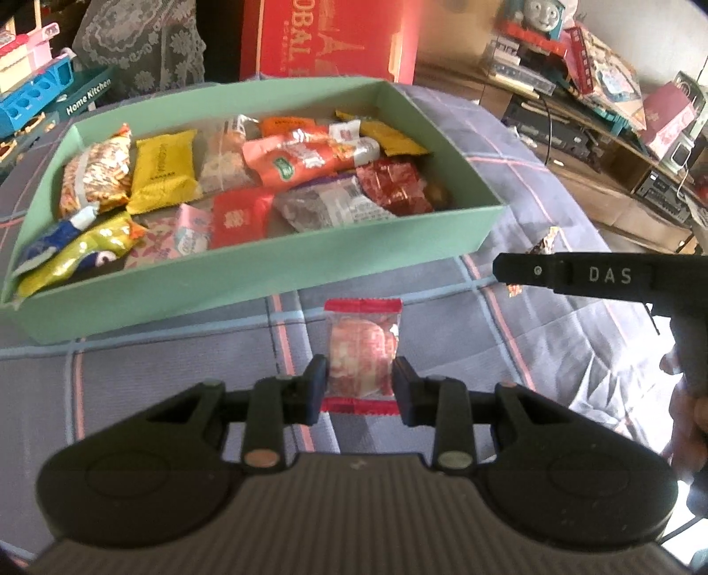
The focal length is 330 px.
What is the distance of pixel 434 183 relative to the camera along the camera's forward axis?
298mm

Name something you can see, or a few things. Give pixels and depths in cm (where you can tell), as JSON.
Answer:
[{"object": "clear sweet", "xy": [361, 354]}, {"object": "box", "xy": [248, 283], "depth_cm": 20.3}]

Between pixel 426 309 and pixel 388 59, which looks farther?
pixel 388 59

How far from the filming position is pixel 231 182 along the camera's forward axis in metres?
0.243

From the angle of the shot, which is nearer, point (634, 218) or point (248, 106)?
point (248, 106)

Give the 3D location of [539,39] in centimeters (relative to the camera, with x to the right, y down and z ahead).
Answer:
(43.7, -58.5, 53.0)

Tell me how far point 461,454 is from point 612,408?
0.857ft

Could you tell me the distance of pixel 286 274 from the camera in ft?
0.690

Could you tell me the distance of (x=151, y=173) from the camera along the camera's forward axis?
0.240 meters

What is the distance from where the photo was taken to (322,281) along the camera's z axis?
0.235 meters

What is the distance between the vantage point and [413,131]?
0.330 meters

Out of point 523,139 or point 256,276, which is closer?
point 256,276

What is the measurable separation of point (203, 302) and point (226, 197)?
85 millimetres

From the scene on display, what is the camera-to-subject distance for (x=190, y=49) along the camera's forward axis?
0.632 meters

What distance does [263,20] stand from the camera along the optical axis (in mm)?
443

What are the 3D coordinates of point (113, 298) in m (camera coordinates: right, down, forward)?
(-0.149, 0.010, 0.160)

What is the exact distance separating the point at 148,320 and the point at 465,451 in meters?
0.211

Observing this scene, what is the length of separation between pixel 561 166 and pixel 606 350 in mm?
839
